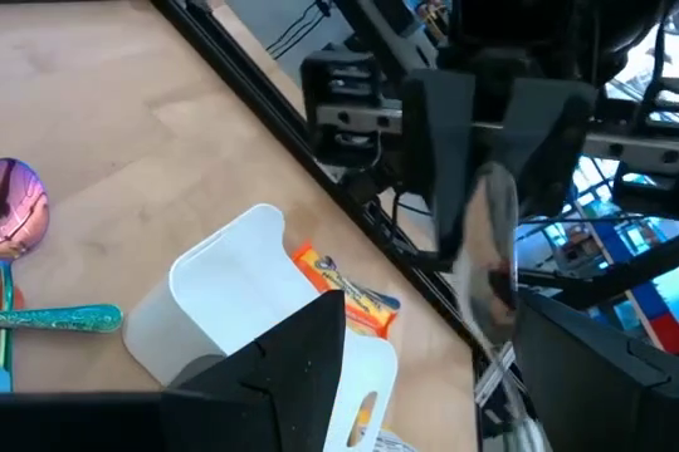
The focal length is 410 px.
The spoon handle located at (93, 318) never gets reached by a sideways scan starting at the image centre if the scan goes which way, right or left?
Right.
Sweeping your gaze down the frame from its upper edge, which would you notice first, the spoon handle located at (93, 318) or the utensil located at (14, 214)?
The utensil.
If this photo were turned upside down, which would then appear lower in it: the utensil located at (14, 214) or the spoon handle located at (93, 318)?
The utensil.
